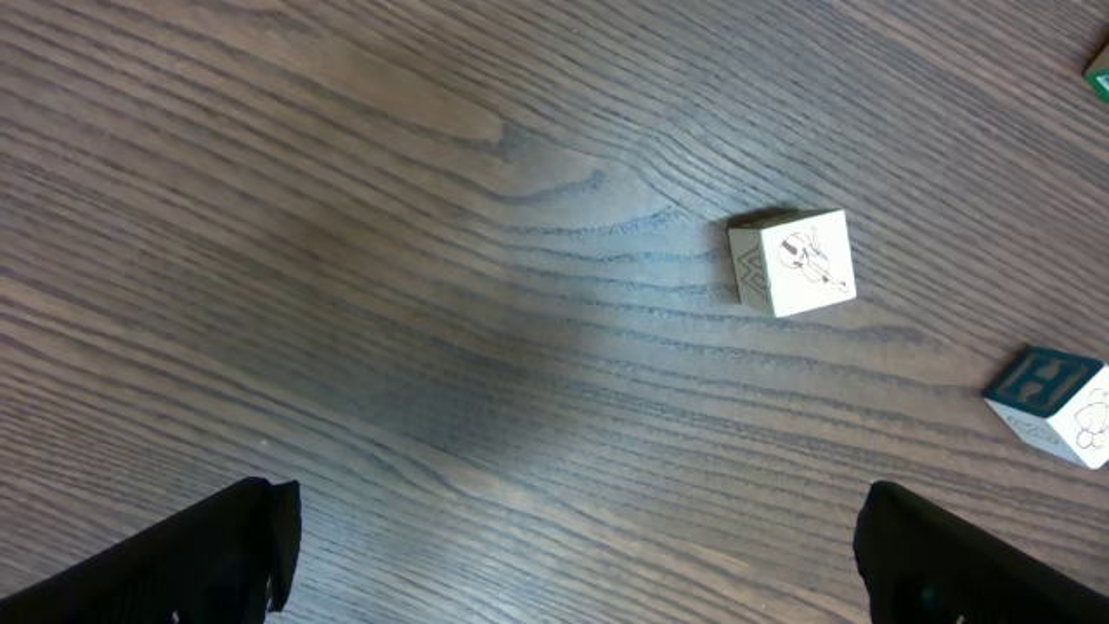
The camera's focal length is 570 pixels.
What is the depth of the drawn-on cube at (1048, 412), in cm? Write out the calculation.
Actual size ≈ 3.9 cm
Endpoints: (1041, 447), (1062, 352)
Apparent size = √((1062 - 1041)² + (447 - 352)²) = 97 px
Depth = focal length × actual size / apparent size = 570 × 3.9 / 97 = 22.9 cm
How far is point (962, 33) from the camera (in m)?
0.213
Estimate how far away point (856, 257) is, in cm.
22.2
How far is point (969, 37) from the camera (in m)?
0.213
